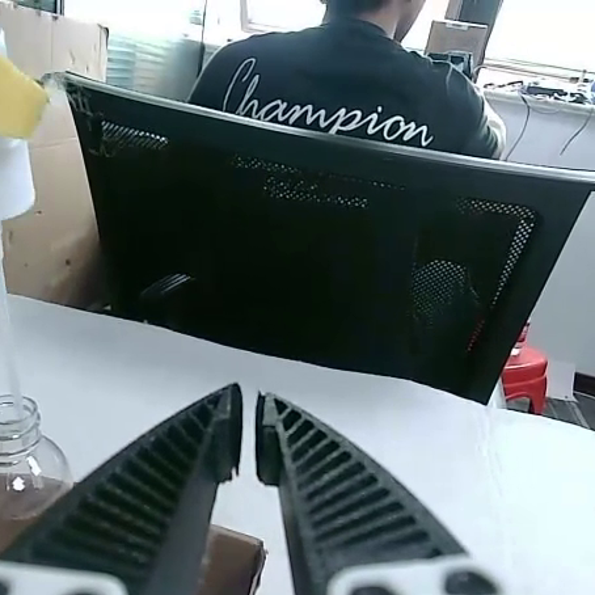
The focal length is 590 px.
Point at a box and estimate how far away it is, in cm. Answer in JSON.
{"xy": [450, 36], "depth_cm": 187.6}
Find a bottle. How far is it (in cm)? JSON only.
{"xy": [12, 475], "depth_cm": 18.9}
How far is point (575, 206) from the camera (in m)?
0.44
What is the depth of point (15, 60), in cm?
107.0
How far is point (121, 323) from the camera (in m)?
0.50
